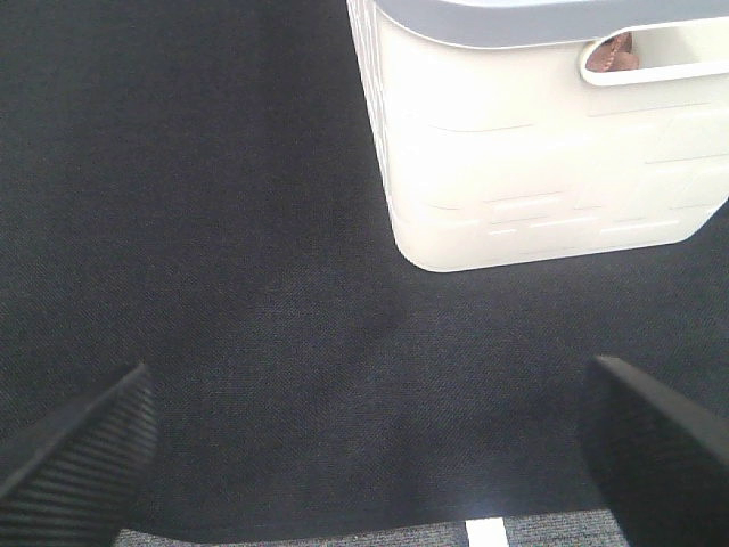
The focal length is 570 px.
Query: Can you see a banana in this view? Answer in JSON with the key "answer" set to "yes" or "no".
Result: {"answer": "no"}
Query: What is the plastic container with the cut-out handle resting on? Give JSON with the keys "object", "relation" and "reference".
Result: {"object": "plastic container", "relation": "on", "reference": "black cloth"}
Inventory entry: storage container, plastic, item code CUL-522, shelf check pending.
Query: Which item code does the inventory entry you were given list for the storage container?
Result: CUL-522
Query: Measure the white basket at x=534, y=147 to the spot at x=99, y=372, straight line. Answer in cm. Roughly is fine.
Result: 28
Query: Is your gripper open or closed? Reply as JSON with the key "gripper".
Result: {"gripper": "open"}
